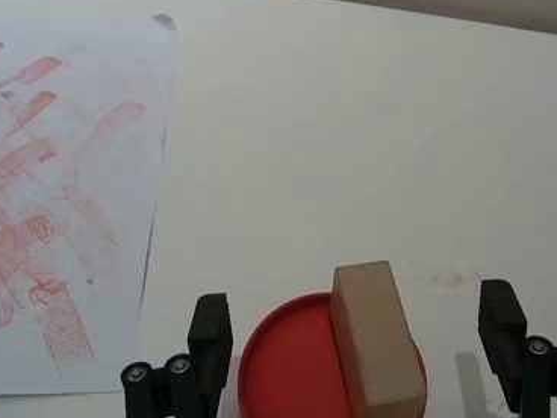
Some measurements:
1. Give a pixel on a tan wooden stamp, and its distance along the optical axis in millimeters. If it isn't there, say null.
(379, 341), 184 mm
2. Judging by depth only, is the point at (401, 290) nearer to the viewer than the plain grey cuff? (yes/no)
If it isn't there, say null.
null
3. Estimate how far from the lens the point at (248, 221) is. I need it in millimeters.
Roughly 260 mm.
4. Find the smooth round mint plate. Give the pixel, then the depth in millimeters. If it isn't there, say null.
null
